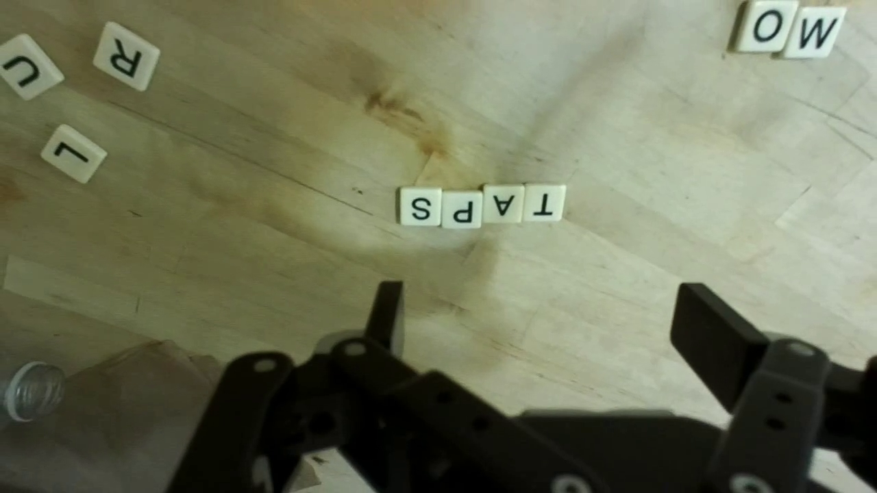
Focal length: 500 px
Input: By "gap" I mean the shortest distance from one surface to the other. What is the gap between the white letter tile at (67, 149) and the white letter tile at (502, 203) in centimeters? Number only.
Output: 16
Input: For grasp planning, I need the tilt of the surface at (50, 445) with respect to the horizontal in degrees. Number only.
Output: 8
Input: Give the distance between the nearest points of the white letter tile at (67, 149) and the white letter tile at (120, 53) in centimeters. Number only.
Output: 3
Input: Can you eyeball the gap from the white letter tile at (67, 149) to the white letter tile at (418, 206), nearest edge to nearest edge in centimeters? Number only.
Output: 12
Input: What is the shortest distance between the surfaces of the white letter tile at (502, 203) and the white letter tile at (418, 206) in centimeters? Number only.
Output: 2
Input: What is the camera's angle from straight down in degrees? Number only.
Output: 32
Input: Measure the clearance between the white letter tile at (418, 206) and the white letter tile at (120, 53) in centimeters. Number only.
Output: 11
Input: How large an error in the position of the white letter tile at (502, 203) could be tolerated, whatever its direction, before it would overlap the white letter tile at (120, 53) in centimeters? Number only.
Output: 14
